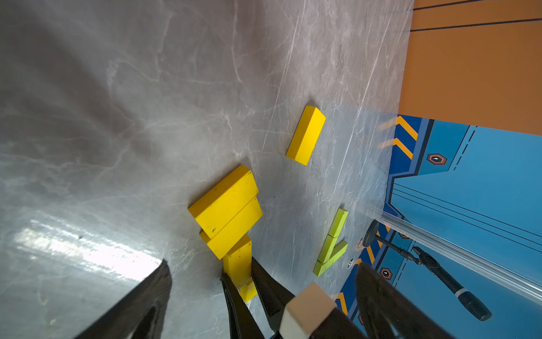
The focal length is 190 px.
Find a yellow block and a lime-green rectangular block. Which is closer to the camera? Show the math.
Yellow block: at (313, 119), depth ≈ 21.4 cm
Lime-green rectangular block: at (320, 267), depth ≈ 42.6 cm
Compare the depths: 21.4 < 42.6
Closer to the camera: yellow block
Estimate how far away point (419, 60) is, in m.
0.40
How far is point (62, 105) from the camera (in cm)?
9.0
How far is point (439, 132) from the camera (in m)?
0.49
